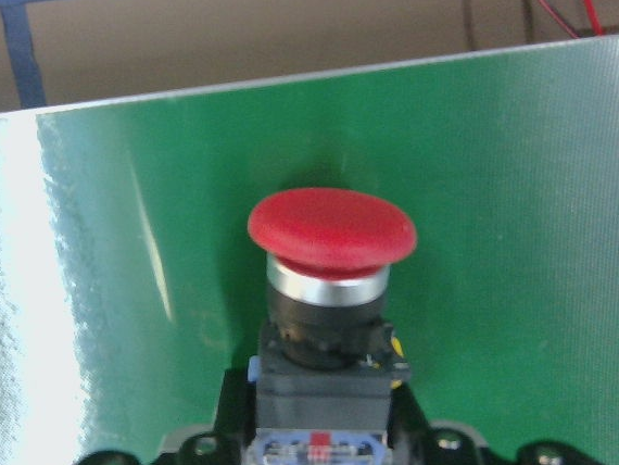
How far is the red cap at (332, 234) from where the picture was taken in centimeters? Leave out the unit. 11.8
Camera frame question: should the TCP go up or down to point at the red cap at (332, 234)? up
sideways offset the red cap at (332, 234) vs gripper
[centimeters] 0.2 right
